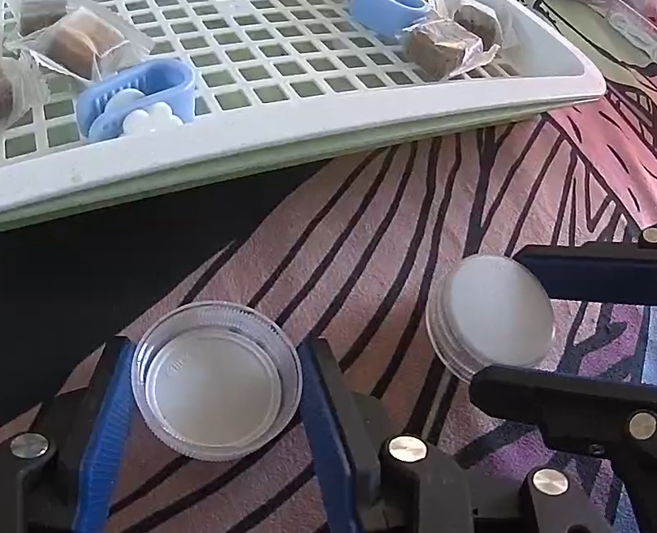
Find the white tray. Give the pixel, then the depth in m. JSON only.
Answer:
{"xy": [81, 183], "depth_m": 0.107}

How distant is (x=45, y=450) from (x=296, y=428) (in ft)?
0.219

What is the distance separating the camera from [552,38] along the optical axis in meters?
0.231

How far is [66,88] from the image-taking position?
16.1cm

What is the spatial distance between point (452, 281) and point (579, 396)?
0.158 feet

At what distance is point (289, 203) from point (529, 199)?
0.103 metres

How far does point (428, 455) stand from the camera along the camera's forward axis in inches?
3.27

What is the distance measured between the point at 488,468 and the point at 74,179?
0.134 meters

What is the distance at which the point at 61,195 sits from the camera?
106 mm

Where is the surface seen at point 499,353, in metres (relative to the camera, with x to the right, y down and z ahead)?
(0.047, 0.024, 0.129)

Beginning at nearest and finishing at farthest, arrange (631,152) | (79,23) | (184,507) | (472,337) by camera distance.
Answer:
(184,507), (472,337), (79,23), (631,152)

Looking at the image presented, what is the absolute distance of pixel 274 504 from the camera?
111 millimetres

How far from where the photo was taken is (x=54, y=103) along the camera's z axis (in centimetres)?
15.5

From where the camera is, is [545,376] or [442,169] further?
[442,169]

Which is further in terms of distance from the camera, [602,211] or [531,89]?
[602,211]

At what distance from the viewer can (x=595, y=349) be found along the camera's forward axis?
6.32 inches

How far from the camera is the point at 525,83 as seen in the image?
7.15 inches

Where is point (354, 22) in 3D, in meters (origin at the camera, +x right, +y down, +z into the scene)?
(0.018, -0.123, 0.235)

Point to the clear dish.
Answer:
(217, 390)
